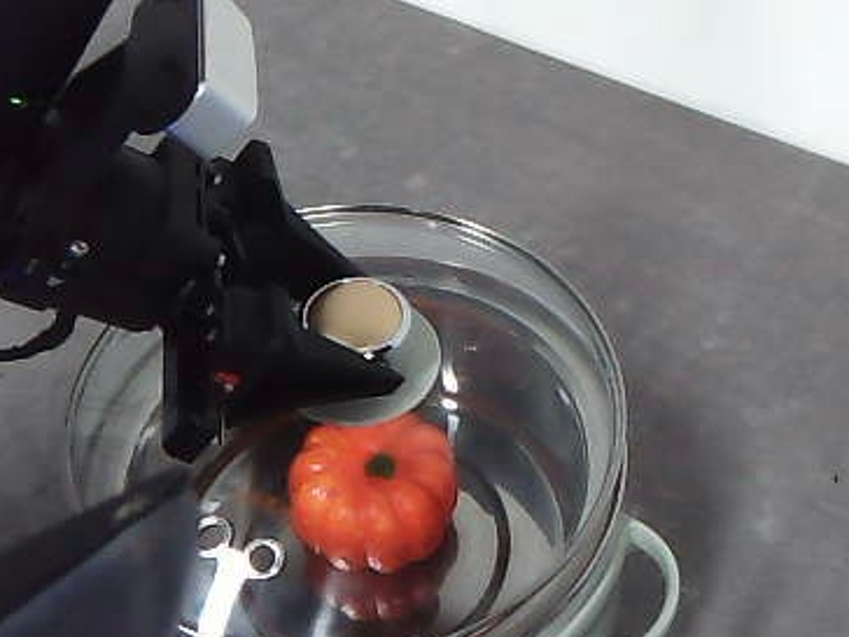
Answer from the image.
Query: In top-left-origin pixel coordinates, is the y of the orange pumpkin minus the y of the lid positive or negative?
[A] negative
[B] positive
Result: B
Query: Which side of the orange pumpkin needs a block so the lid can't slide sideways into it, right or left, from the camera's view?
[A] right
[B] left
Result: A
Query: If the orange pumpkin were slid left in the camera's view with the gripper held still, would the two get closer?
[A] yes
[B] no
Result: B
